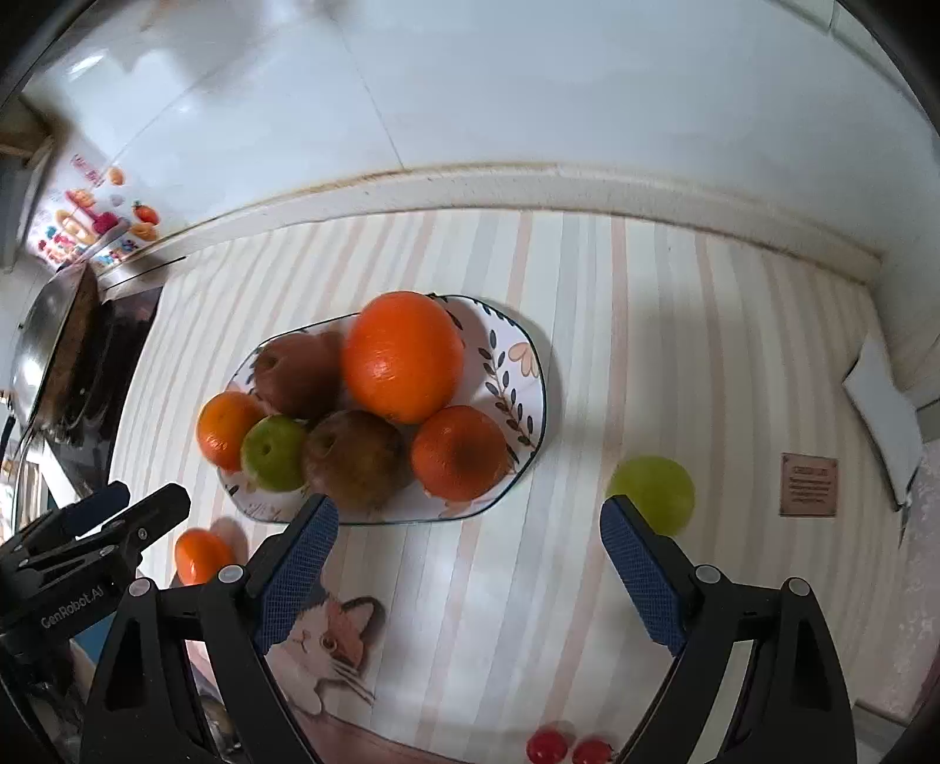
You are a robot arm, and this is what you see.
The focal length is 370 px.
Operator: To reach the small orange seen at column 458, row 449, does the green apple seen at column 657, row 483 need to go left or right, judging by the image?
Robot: left
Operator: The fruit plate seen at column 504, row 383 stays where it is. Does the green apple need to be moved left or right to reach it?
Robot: left
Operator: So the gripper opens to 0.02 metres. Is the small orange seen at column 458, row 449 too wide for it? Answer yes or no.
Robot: yes
